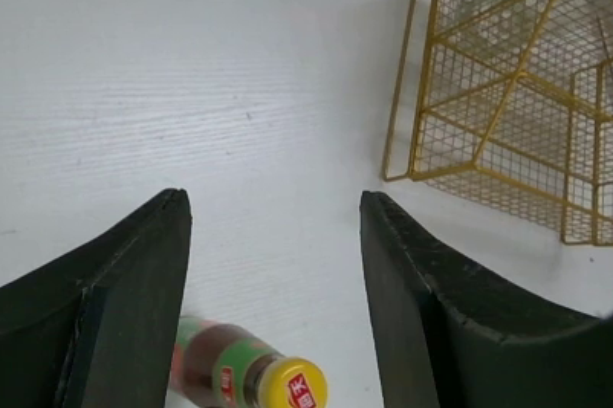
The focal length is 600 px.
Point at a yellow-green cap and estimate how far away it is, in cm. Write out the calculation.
Pixel: (291, 393)
Edges: (259, 394), (327, 394)
Span in pixels = 327 − 259 = 68 px
Physical span ≈ 3.4 cm
Distance from the camera = focal length × physical span / span in pixels = 600 × 3.4 / 68 = 30.0 cm
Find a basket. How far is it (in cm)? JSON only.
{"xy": [577, 103], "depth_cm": 69.4}
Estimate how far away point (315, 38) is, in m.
0.556
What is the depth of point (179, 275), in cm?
13.7
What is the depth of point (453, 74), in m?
0.617
